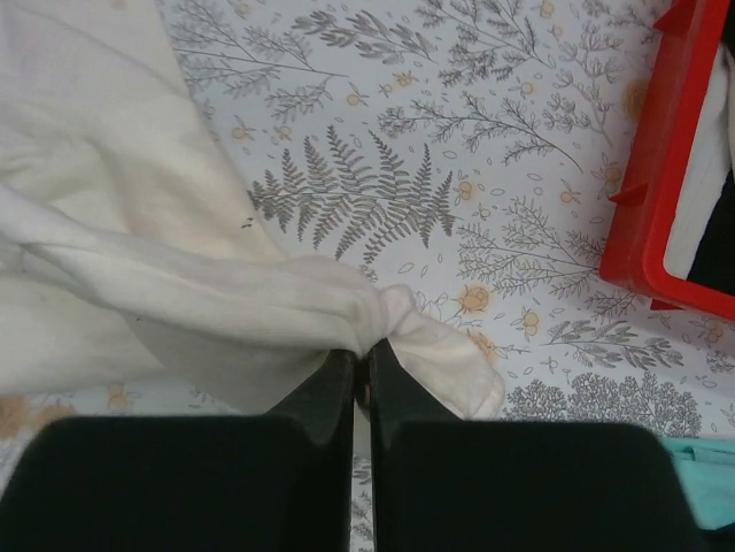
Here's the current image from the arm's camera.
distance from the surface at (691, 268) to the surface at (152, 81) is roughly 41 cm
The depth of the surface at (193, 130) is 31 cm.
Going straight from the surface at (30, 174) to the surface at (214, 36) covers 16 cm.
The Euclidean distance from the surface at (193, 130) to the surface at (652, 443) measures 33 cm.
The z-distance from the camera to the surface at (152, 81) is 32 cm.
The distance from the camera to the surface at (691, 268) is 32 cm.
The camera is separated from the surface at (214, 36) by 33 cm.
